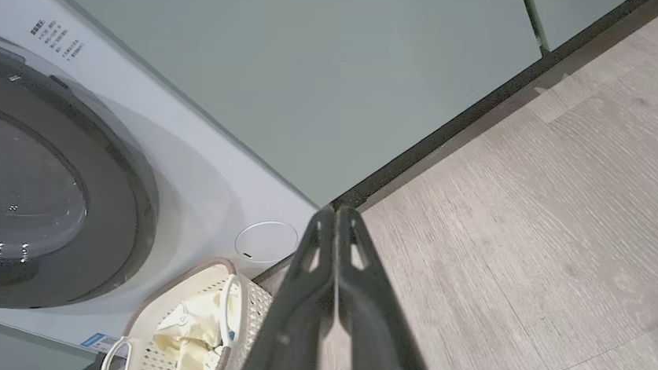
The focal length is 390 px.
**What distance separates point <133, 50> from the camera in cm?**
The depth is 43 cm.

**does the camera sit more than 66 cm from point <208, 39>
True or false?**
false

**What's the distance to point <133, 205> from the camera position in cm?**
Roughly 53 cm.

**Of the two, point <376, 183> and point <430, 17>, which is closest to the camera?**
Point <430, 17> sits closer.

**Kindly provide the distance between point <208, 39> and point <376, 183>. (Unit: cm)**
My estimate is 36 cm.

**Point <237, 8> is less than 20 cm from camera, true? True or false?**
false

